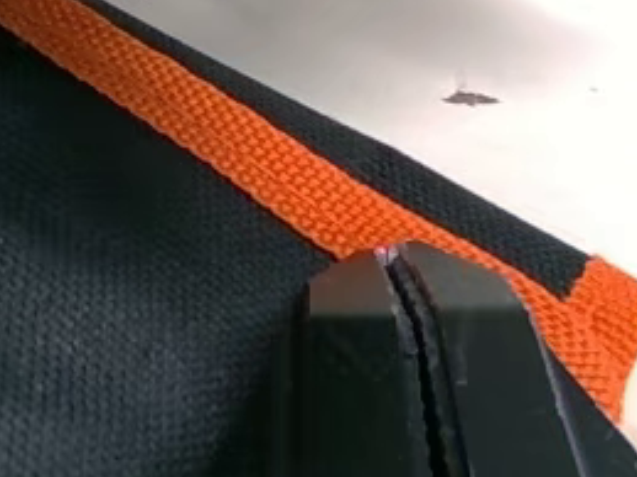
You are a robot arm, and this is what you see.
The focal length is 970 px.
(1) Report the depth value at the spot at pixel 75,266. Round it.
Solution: 0.10 meters
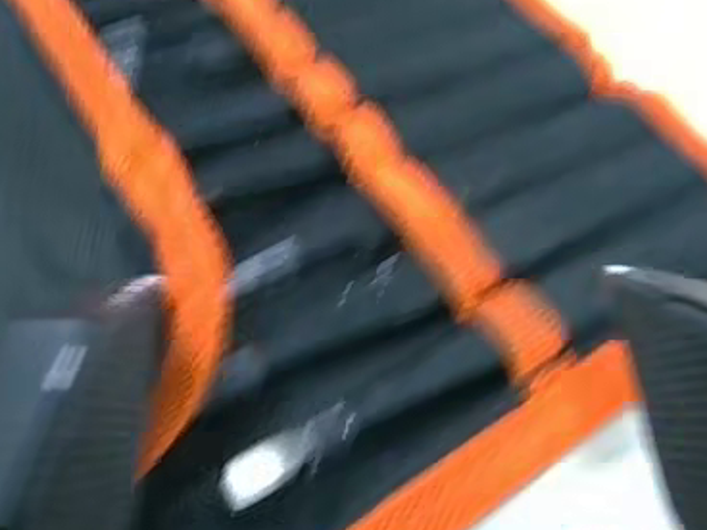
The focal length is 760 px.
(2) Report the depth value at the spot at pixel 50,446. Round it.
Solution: 0.06 meters
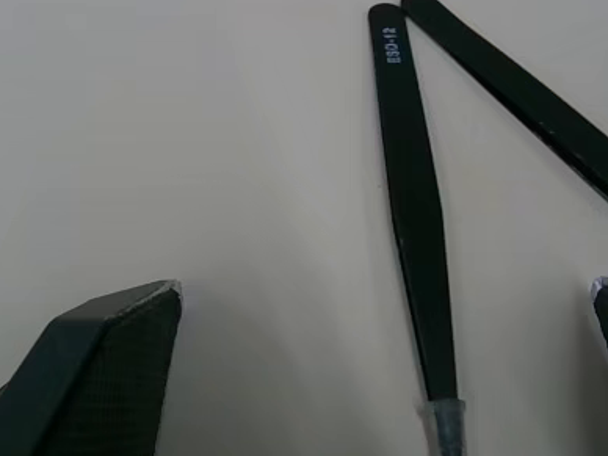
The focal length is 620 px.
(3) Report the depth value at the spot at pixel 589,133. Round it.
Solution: 0.12 meters
